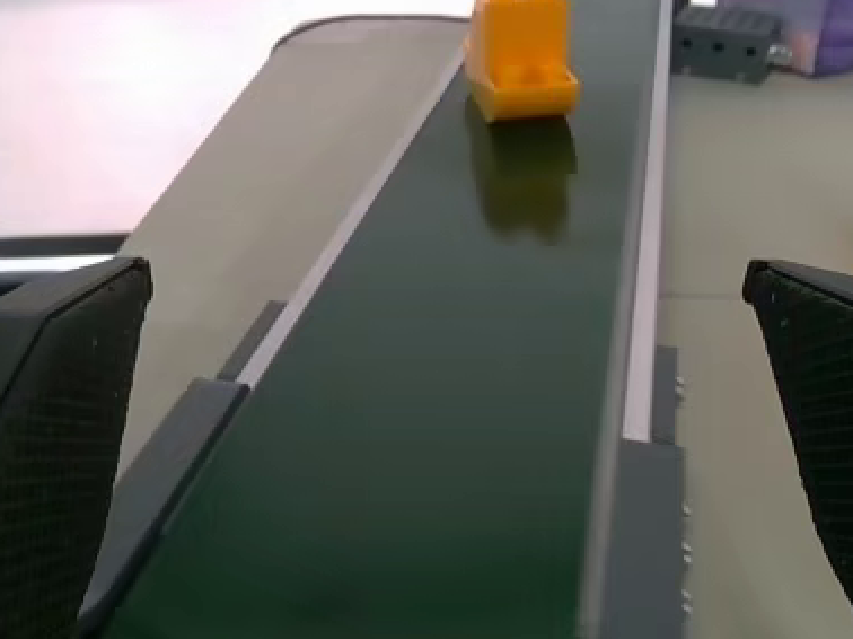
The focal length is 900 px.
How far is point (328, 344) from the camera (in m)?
0.214
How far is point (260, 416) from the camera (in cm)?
19.1
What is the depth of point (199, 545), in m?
0.161
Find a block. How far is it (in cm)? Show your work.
Pixel: (515, 53)
Edge pixels: (466, 54), (567, 44)
Size in the image = sqrt((567 - 466)**2 + (54 - 44)**2) = 101 px
Real size ~ 3.9 cm
Depth = focal length * real size / size in the image = 900 * 3.9 / 101 = 34.8 cm
